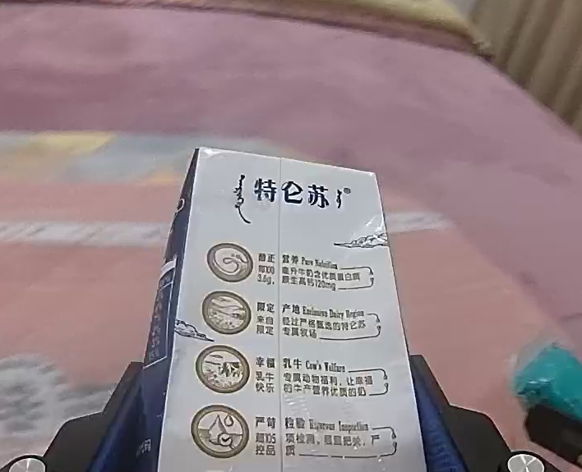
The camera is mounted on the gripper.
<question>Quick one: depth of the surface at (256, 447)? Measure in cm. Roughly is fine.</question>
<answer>10 centimetres</answer>
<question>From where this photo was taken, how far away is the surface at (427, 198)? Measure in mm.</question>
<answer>797 millimetres</answer>
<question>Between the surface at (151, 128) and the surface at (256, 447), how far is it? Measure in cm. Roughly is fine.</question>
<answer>73 centimetres</answer>
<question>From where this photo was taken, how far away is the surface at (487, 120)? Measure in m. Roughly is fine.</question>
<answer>1.21 metres</answer>
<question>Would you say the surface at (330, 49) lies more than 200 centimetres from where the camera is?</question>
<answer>nope</answer>
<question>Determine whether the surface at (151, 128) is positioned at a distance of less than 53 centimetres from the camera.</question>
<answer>nope</answer>
